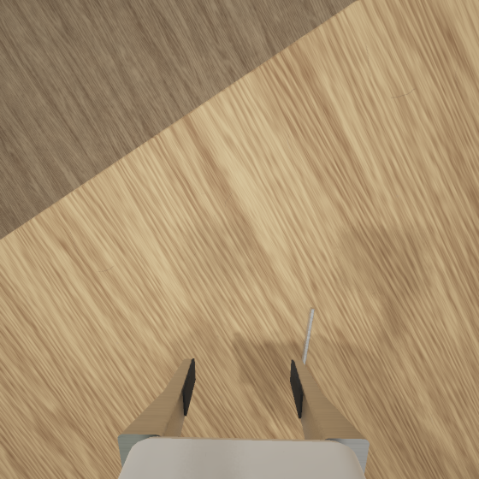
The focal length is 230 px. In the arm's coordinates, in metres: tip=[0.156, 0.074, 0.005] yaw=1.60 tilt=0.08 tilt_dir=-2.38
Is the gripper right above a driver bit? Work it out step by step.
Driver bit: pixel (308, 334)
Going straight down, the gripper lands at: (247, 313)
Gap right in the picture: about 0.059 m
Gap up in the picture: about -0.018 m
Picture right, in the arm's axes = (cos(yaw), sin(yaw)) = (cos(1.60), sin(1.60)) = (-0.029, 1.000)
Picture up, in the arm's axes = (-sin(yaw), cos(yaw)) = (-1.000, -0.029)
Move = gap right * picture right + gap up * picture up = 0.059 * (-0.029, 1.000) + (-0.018) * (-1.000, -0.029) = (0.016, 0.060) m
Target = tip + move = (0.156, 0.074) + (0.016, 0.060) = (0.172, 0.134) m
Distance to move = sqrt(0.016^2 + 0.060^2) = 0.062 m
Lined up (within 0.02 m)? 0.062 >= 0.02, so no
